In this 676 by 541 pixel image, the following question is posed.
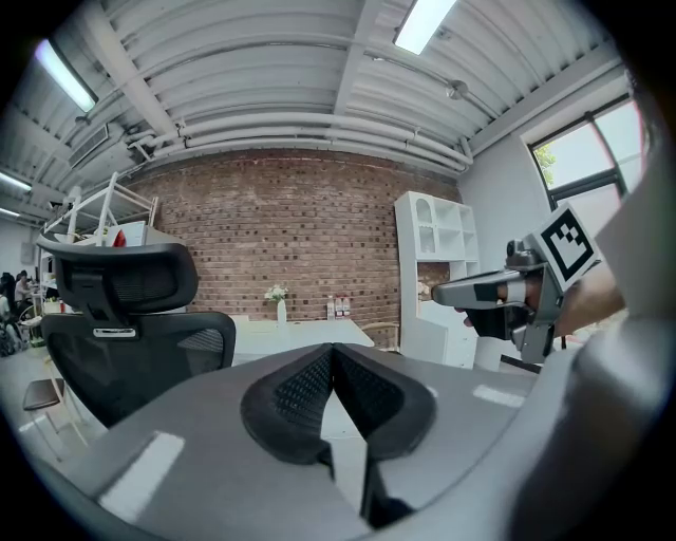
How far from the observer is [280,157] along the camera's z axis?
1481 millimetres

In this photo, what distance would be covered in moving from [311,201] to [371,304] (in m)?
1.203

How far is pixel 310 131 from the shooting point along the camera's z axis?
50.38 inches

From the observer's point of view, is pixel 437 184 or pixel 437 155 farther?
pixel 437 184

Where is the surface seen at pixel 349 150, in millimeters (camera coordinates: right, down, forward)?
(159, -1359, 1608)

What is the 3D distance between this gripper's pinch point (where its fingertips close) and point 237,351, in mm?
986

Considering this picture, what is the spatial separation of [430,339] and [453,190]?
216.1cm

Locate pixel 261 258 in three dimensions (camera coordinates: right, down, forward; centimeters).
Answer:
(-68.1, -8.5, 139.2)

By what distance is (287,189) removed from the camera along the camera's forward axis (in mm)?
1477

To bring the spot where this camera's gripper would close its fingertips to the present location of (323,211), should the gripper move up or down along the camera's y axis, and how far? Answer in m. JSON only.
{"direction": "up", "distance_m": 0.607}

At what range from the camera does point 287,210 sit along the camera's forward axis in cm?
146.5

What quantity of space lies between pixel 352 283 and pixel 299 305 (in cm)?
54.5

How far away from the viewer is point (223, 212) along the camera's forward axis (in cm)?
133.9

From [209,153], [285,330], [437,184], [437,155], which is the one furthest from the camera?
[437,184]

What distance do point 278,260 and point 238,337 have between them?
29.00 inches

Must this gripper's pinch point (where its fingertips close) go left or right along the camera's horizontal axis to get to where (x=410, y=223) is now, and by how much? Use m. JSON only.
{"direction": "right", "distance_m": 0.700}

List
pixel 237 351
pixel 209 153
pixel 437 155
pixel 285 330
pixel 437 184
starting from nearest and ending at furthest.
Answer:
pixel 237 351
pixel 285 330
pixel 209 153
pixel 437 155
pixel 437 184

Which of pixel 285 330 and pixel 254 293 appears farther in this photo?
pixel 254 293

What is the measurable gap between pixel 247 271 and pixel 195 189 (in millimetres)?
1109

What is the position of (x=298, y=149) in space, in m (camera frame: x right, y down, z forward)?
(-0.414, -1.323, 1.526)

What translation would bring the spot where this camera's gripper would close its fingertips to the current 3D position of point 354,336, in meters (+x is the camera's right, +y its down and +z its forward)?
(0.122, 0.420, 0.928)

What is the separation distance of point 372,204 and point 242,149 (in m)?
1.600

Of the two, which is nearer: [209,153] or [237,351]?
[237,351]

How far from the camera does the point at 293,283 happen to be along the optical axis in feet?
4.706

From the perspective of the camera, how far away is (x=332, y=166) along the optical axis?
1585mm

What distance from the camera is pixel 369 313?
1.556 meters

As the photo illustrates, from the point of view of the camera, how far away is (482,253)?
1.649m
